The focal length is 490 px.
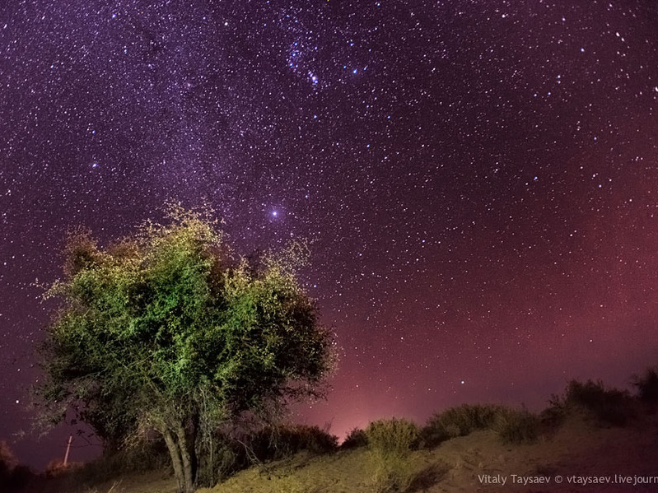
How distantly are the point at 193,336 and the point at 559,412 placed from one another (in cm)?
1369

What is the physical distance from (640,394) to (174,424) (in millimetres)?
16933

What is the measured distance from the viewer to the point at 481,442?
1660 centimetres

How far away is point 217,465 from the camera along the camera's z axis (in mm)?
14681

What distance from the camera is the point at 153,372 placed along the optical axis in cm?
1195

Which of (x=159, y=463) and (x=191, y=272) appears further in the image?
(x=159, y=463)

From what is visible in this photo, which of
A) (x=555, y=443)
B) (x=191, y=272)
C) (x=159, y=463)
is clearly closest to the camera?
(x=191, y=272)

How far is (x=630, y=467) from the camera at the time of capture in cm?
1168

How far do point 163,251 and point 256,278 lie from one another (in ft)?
8.78

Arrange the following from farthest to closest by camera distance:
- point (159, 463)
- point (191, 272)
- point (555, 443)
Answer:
point (159, 463), point (555, 443), point (191, 272)

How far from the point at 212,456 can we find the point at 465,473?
693 centimetres

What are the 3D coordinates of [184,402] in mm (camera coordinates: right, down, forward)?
(-3763, 4088, 12799)

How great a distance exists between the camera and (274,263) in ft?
45.0

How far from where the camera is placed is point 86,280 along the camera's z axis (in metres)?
12.3

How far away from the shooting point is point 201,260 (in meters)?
12.8

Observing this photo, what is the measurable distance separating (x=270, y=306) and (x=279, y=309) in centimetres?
60

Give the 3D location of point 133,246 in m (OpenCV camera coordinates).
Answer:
(-5.67, 0.01, 14.23)

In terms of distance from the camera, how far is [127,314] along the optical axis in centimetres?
1162

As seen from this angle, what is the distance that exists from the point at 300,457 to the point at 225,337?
24.5ft

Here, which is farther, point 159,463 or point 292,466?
point 159,463

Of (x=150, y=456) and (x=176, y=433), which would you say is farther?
(x=150, y=456)

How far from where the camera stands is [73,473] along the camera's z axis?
75.4ft

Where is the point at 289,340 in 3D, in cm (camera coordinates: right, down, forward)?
(-113, 268, 1399)
